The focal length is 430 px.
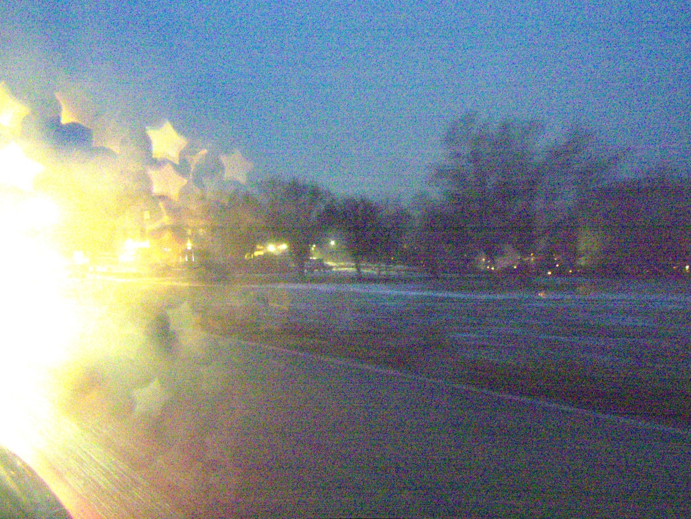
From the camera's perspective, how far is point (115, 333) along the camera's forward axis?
9.60 meters

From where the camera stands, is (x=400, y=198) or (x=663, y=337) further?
(x=400, y=198)

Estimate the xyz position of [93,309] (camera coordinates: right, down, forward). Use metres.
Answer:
(-8.87, 1.69, 15.59)

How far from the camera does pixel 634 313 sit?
10.7 meters

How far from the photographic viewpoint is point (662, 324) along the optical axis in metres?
8.31

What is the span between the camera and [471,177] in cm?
1996

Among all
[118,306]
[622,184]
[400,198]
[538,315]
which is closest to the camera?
[538,315]

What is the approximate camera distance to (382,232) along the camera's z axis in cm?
3151

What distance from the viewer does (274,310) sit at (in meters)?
12.7

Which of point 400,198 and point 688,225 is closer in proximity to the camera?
point 400,198

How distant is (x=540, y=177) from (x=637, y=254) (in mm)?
50340

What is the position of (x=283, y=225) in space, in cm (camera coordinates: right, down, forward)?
(-514, -278, 3626)

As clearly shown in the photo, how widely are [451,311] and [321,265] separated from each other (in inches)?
2456

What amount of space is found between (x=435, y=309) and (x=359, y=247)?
3070 cm

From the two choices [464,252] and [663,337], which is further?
[464,252]

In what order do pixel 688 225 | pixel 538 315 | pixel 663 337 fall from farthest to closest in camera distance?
pixel 688 225 > pixel 538 315 > pixel 663 337

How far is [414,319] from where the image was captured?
9.67 meters

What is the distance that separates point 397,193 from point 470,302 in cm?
1774

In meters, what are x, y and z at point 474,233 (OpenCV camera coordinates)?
(9.69, -1.90, 32.04)

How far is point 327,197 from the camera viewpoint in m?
40.2

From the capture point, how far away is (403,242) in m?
31.6

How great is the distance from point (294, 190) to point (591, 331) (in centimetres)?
3071

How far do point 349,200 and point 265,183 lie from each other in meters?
9.37
